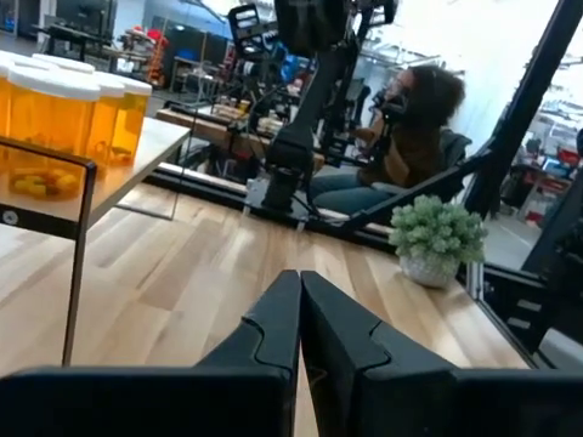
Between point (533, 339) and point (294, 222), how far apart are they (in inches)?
21.26

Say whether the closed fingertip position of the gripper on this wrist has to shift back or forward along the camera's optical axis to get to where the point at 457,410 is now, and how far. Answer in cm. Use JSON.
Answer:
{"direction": "back", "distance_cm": 7.3}

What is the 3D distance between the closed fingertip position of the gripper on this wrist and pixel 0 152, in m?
0.198

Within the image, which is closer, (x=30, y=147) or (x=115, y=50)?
(x=30, y=147)

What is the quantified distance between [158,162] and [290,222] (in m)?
0.392

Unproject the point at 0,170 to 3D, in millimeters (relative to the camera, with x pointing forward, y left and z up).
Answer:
(211, 164, 27)

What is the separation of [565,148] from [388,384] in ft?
17.229

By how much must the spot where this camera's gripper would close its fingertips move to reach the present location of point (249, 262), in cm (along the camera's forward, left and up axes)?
(45.1, 6.5, -4.3)

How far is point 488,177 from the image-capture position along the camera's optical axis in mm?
730

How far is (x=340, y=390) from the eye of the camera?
68 millimetres

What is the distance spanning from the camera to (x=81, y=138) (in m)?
0.221

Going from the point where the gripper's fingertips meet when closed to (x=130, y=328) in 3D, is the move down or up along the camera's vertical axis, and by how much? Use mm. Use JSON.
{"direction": "down", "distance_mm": 83}

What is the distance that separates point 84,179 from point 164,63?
17.074ft

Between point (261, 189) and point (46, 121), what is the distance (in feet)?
1.985

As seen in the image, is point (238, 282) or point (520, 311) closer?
point (238, 282)

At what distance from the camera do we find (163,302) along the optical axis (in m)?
0.409

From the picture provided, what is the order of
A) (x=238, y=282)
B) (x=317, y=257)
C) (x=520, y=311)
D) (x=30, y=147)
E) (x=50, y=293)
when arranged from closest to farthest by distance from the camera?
(x=30, y=147), (x=50, y=293), (x=238, y=282), (x=317, y=257), (x=520, y=311)

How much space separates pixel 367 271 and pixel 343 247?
92 millimetres

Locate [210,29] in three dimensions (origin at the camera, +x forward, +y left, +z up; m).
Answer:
(4.702, 0.981, 2.281)

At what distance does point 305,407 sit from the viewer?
0.335 m

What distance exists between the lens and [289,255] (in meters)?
0.628

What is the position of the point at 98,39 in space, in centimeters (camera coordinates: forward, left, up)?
(470.5, 237.6, 220.9)

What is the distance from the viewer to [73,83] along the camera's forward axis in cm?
20.1

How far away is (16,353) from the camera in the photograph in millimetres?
290

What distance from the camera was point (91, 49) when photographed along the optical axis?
4743 mm

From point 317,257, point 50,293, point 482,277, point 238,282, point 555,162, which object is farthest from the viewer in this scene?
point 555,162
